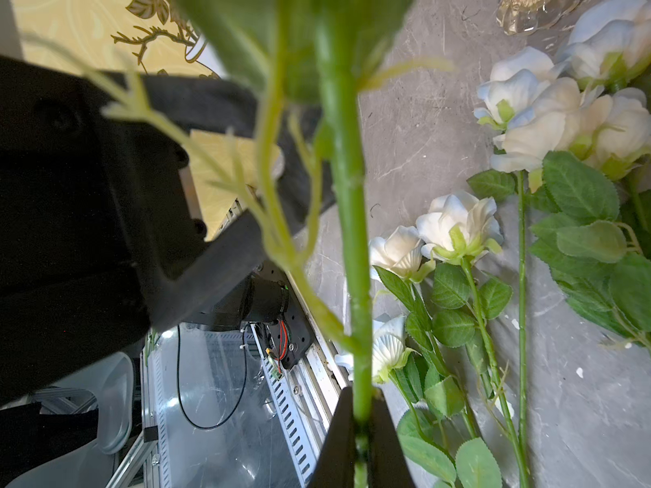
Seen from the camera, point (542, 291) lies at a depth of 225 millimeters.
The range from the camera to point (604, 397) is 182 millimeters.
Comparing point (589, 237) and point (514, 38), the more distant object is point (514, 38).
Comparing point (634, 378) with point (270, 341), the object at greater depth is point (270, 341).
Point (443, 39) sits 374 millimeters from the camera.
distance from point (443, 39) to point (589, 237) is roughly 344 millimeters
